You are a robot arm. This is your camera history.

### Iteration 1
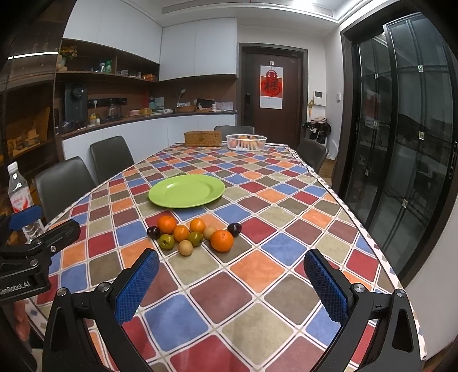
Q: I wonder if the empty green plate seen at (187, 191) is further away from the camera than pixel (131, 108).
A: nope
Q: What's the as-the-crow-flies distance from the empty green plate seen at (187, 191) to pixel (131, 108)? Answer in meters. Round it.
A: Roughly 2.05 meters.
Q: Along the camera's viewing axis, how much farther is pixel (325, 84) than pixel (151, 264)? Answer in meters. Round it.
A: Looks like 1.78 meters.

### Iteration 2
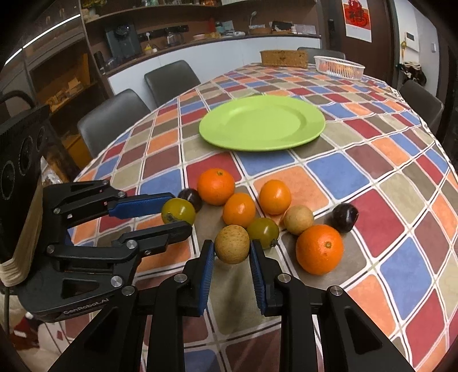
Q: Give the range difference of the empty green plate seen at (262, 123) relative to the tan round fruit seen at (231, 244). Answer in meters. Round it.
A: Roughly 0.18 meters.
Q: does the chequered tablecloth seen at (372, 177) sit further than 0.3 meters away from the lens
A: nope
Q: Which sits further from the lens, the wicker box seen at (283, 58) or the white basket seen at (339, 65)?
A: The wicker box is the more distant one.
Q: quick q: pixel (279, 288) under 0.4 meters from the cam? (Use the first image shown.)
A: yep
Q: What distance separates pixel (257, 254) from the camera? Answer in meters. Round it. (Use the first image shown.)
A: It's about 0.30 meters away.

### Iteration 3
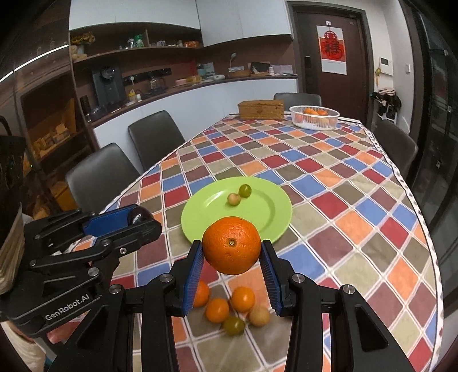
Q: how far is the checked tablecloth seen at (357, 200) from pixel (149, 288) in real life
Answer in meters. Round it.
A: 0.43 meters or so.
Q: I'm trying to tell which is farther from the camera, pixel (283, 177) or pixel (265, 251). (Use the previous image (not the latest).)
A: The more distant is pixel (283, 177).
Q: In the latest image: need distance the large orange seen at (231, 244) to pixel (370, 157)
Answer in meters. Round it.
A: Estimated: 0.63 meters.
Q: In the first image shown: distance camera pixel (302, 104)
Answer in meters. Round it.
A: About 2.15 meters from the camera.
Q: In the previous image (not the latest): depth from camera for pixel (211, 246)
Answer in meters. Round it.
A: That's 0.11 meters.
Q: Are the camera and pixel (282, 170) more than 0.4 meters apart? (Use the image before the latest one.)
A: nope
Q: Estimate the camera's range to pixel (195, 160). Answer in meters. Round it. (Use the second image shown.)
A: It's 0.26 meters away.
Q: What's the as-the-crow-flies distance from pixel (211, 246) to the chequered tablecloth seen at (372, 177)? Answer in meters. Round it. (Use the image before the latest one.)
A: Roughly 0.22 meters in a straight line.
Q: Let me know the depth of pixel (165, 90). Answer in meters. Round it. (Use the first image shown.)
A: About 2.11 meters.
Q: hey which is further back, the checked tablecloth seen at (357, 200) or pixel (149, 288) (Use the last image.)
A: That would be the checked tablecloth seen at (357, 200).
